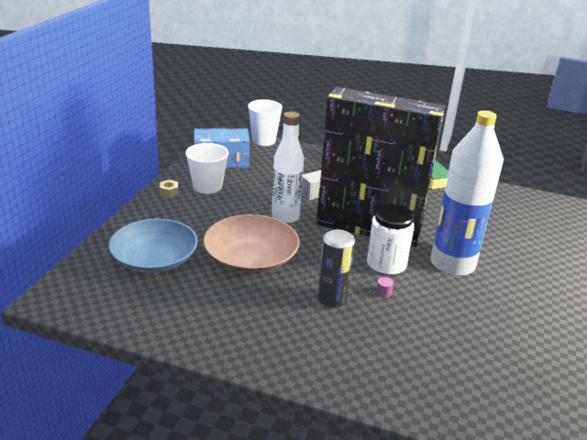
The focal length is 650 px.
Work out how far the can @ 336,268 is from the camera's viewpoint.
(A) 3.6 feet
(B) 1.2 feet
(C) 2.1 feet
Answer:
(A) 3.6 feet
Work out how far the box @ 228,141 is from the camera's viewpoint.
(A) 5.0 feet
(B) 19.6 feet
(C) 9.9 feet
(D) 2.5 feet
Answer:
(A) 5.0 feet
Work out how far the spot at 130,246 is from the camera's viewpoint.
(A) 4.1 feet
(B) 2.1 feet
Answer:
(A) 4.1 feet
